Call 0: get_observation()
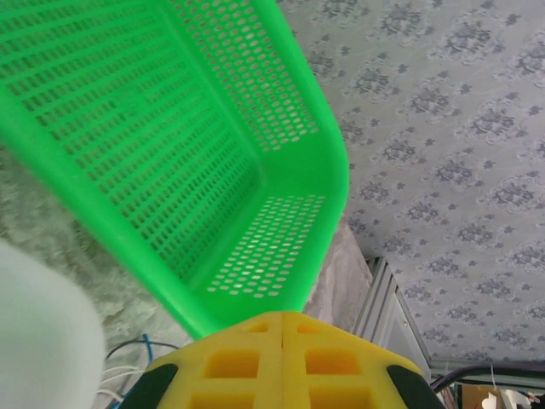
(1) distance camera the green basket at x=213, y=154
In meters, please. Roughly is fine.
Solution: 0.34 meters
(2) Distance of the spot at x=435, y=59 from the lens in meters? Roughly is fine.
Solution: 0.44 meters
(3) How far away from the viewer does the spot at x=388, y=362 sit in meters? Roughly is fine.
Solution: 0.06 meters
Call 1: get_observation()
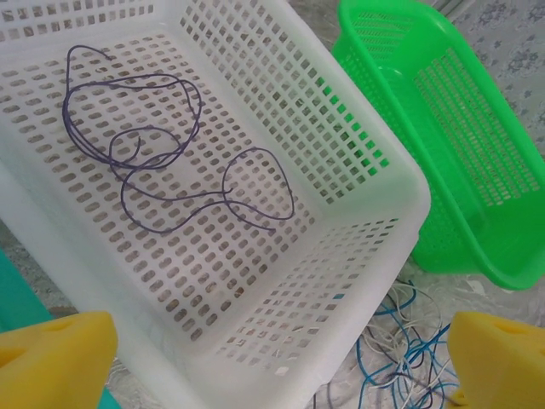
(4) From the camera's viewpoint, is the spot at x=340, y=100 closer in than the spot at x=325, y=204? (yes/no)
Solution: Yes
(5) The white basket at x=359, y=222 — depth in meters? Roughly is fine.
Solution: 0.31 meters
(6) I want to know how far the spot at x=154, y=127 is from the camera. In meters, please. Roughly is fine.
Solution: 0.30 meters
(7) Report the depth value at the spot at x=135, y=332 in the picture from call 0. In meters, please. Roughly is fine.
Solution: 0.25 meters
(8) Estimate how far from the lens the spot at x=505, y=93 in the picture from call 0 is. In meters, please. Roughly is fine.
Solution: 0.43 meters
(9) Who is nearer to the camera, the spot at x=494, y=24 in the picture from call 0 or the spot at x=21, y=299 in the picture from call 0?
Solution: The spot at x=21, y=299 in the picture from call 0
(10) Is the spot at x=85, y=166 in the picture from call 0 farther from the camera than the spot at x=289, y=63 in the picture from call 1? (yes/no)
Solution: No
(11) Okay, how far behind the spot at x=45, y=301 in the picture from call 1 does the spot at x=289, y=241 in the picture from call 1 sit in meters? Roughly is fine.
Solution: 0.10 meters
